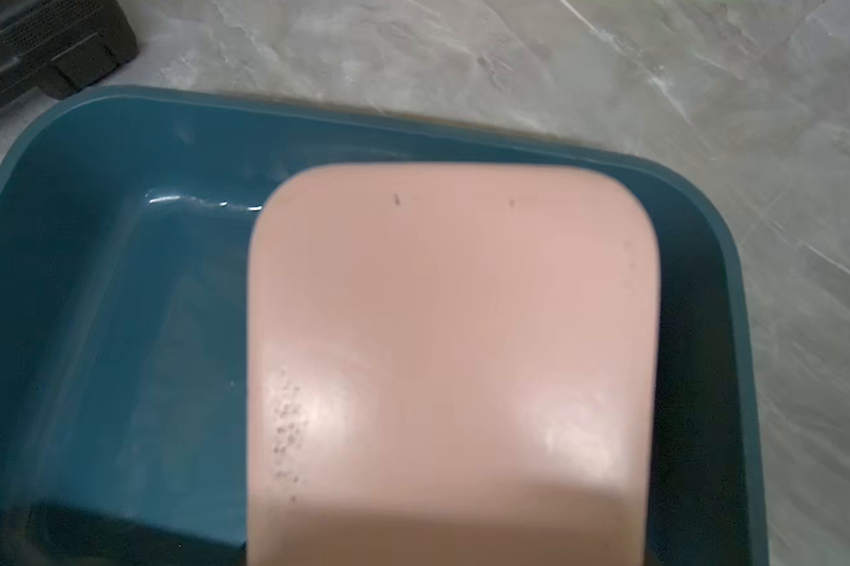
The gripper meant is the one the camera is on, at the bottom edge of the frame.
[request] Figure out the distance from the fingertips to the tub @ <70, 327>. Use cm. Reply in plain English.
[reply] 24.7cm, roughly.
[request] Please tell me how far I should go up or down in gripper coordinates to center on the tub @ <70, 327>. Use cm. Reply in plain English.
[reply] Move the gripper 2.9cm down.
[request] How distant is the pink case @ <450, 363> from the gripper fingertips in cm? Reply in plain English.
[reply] I estimate 4.8cm.
